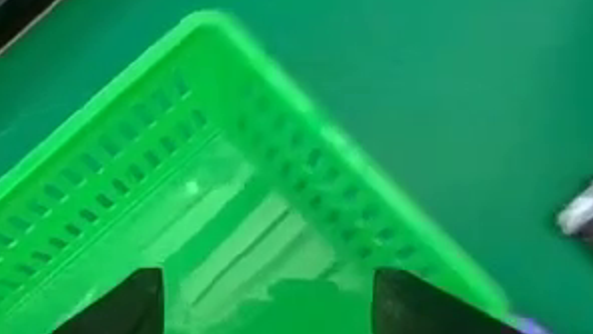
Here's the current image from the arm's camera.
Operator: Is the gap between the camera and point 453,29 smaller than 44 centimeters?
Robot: Yes
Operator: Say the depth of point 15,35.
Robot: 23.3 centimeters
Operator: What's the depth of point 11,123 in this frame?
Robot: 22.7 centimeters
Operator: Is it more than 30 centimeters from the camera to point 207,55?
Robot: No
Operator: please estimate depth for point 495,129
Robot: 22.6 centimeters
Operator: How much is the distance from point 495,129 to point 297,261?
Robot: 7.8 centimeters
